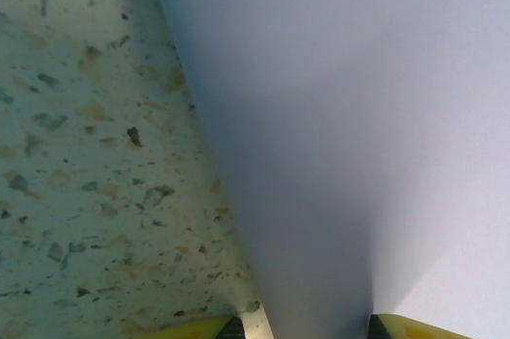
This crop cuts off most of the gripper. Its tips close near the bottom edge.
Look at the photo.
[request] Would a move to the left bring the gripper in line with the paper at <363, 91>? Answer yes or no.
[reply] no
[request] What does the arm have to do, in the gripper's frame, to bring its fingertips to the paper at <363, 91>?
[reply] right by 0.5 inches; up by 2.2 inches; forward by 0.6 inches
